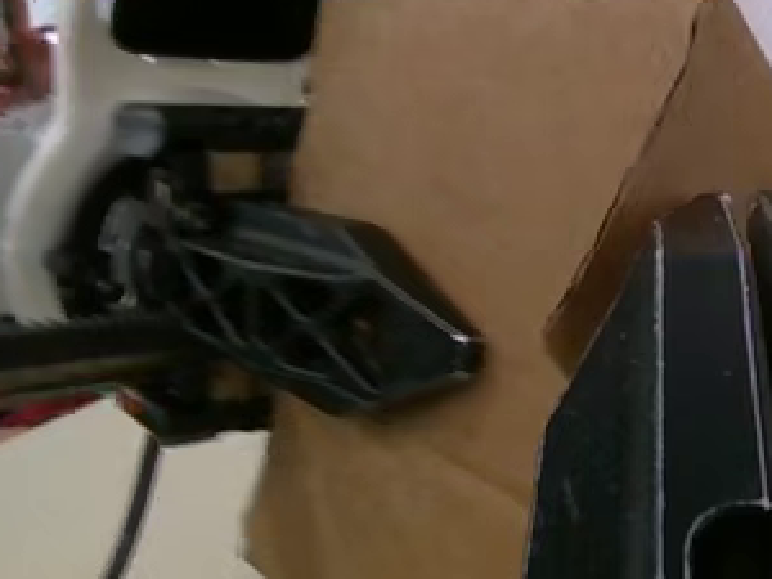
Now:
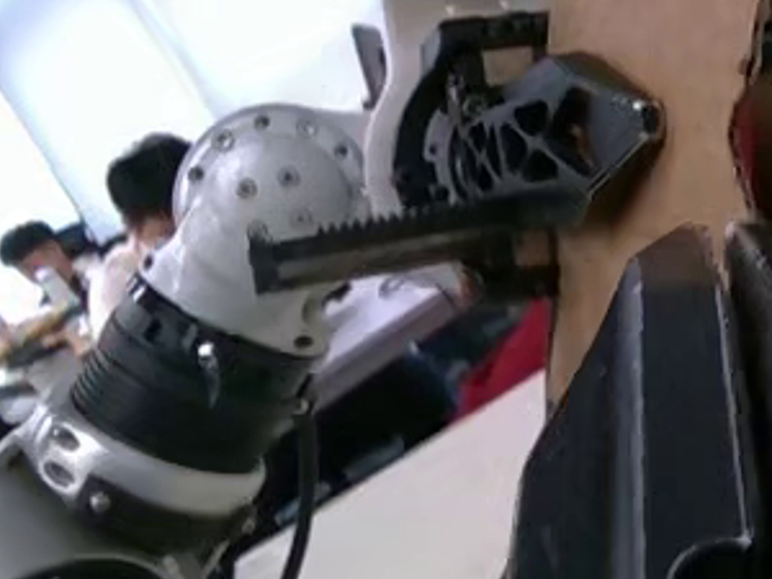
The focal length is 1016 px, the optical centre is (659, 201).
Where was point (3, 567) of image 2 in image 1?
out of view
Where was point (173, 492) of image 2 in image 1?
out of view
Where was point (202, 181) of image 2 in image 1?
out of view
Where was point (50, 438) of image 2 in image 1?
out of view
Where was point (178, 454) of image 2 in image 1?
out of view
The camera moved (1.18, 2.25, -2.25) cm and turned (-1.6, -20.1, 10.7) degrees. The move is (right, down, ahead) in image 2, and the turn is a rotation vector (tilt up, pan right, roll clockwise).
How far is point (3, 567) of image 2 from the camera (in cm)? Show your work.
In image 1: out of view, so can't triangulate
Depth by eye ≈ 25.1 cm
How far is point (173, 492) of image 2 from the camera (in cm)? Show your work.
In image 1: out of view, so can't triangulate
Depth by eye ≈ 27.3 cm
